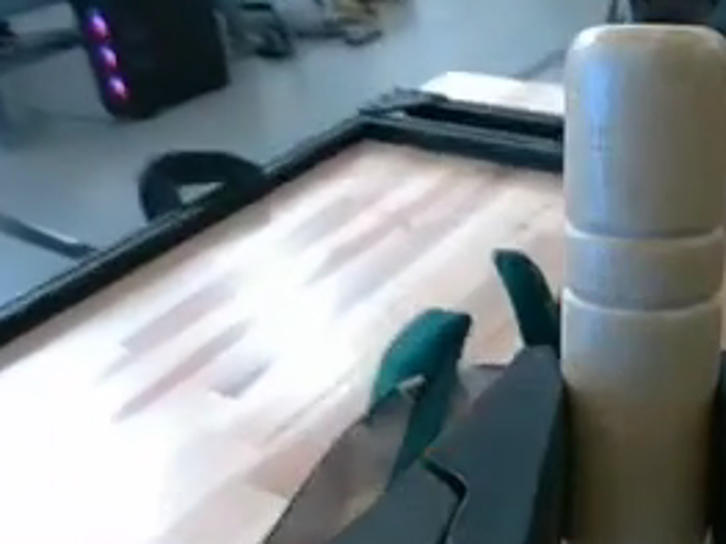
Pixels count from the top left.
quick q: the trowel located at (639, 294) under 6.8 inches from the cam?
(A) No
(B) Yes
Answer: (B)
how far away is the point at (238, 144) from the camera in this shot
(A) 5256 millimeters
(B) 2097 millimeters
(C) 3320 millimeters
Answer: (C)
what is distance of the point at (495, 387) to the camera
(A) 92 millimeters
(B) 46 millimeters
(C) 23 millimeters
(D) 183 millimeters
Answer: (A)
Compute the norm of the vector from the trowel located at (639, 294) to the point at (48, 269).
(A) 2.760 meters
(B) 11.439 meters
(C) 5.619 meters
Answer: (A)
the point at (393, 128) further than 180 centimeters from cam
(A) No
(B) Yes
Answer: (A)
